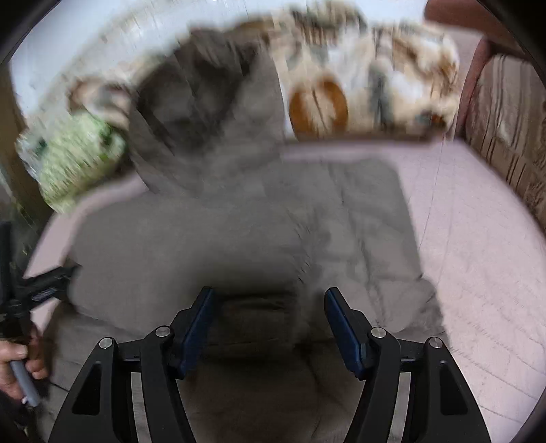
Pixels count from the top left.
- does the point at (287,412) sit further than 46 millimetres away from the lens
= Yes
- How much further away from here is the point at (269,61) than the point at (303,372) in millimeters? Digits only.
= 116
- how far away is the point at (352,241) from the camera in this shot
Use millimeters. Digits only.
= 155
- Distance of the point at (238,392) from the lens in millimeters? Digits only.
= 113
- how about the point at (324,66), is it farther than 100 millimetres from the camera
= Yes
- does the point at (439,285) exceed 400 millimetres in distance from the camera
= No
